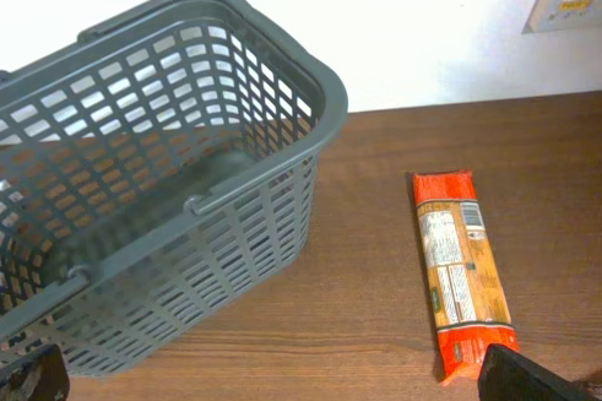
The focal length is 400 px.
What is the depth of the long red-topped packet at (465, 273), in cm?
49.9
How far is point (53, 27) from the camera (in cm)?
57.0
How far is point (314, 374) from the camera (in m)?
0.493
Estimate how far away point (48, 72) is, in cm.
43.7
